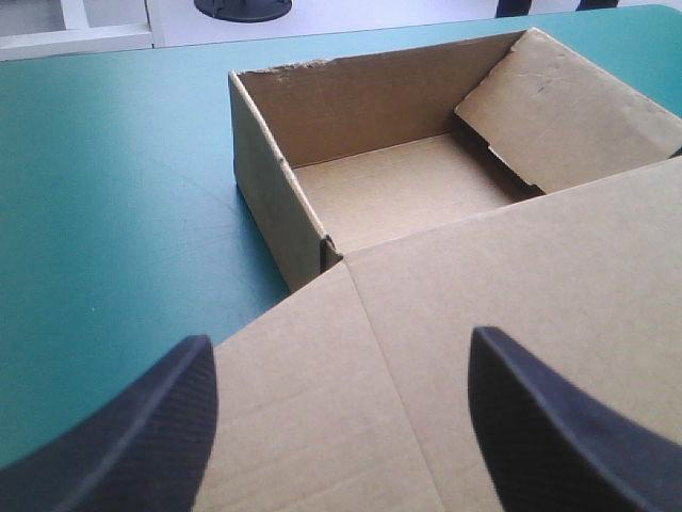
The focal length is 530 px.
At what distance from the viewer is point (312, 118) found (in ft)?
1.391

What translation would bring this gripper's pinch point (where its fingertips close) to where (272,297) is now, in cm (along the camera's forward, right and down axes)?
(23.7, -4.5, 1.4)

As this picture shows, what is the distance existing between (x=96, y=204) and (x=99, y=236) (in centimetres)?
3.7

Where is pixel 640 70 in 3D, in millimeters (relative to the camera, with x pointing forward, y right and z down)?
(652, 372, -195)

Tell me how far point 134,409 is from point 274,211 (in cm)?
26.6

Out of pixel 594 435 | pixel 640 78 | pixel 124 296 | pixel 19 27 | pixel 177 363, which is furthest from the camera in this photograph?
pixel 19 27

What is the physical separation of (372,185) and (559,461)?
0.381 meters

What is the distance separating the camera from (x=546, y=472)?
0.081 m

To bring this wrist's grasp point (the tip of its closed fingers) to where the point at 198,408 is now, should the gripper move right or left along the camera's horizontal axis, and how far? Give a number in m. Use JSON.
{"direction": "left", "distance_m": 0.029}

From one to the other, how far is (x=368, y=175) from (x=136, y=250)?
0.198 metres

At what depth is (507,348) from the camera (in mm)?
104

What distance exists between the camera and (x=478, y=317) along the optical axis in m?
0.231

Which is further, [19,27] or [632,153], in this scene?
[19,27]

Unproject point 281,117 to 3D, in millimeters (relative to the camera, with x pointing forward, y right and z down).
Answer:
(411, -43, -87)

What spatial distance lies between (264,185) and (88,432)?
281 mm

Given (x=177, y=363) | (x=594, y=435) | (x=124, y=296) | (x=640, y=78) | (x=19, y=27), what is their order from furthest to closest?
1. (x=19, y=27)
2. (x=640, y=78)
3. (x=124, y=296)
4. (x=177, y=363)
5. (x=594, y=435)

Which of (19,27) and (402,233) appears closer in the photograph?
(402,233)

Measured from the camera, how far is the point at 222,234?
396 millimetres

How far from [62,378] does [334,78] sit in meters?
0.271

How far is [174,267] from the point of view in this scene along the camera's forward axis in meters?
0.370

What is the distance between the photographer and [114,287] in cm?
35.4

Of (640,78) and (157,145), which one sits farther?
(640,78)

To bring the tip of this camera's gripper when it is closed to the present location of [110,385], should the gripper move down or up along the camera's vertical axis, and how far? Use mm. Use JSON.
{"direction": "down", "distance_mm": 58}

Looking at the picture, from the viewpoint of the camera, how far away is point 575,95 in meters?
0.416

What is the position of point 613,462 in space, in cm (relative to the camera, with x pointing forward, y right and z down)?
(6.7, 3.5, 2.9)

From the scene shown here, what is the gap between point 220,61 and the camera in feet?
1.942

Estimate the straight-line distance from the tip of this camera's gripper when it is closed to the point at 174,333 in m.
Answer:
0.238
